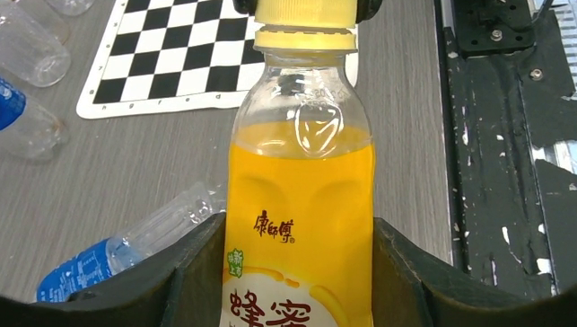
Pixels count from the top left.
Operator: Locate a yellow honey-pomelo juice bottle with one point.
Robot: x=298, y=220
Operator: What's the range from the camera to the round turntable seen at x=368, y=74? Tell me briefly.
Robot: I can't tell, because I don't see any round turntable.
